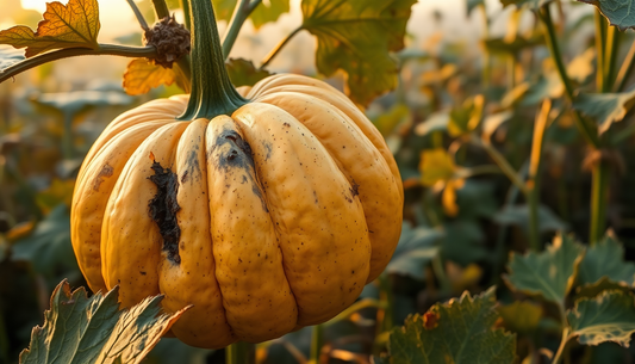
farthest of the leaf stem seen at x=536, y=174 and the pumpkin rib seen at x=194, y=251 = leaf stem
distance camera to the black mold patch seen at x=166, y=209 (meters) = 0.56
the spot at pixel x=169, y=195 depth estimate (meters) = 0.56
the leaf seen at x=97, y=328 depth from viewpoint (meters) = 0.56
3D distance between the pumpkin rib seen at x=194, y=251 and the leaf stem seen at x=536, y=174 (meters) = 0.62
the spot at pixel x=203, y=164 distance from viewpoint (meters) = 0.57
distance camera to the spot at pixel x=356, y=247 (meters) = 0.56
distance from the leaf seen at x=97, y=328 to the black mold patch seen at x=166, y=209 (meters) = 0.10
